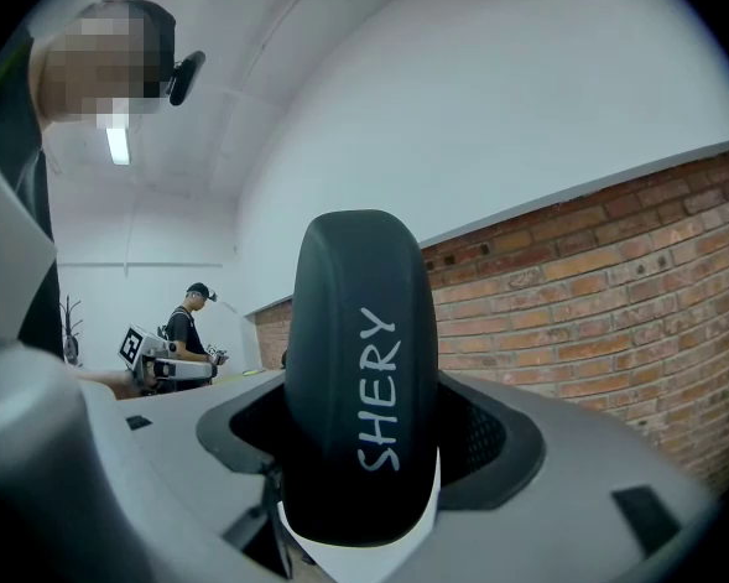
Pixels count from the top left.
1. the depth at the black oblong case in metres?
0.064 meters
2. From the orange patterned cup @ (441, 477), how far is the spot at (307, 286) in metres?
can't see any orange patterned cup
